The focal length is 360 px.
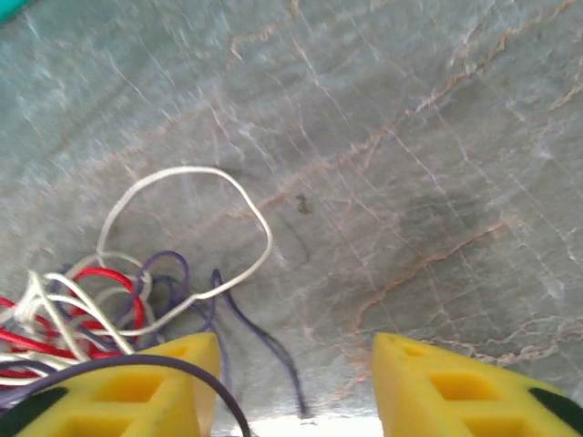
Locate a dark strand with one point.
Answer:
(264, 341)

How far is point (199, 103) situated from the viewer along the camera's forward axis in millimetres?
158

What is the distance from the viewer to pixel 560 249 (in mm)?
107

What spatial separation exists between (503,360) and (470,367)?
0.173ft

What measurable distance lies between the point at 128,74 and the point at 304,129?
0.326 feet

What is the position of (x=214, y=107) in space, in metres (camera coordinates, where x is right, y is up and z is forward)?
(-0.035, 0.047, 0.155)

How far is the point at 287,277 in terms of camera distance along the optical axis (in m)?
0.14

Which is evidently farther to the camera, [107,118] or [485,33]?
[107,118]

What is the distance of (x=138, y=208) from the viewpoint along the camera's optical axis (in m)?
0.17

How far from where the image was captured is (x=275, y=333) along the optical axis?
5.52 inches

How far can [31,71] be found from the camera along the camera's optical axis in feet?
0.66

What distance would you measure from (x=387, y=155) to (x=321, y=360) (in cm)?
8.0

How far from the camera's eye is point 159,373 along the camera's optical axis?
7.1 centimetres

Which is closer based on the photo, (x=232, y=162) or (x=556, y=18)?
(x=556, y=18)

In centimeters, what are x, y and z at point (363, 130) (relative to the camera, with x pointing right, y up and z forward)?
(2.5, 3.1, 13.1)

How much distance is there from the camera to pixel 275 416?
0.14 m

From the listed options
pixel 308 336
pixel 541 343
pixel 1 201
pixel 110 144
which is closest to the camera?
pixel 541 343

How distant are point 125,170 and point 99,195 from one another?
0.81 inches
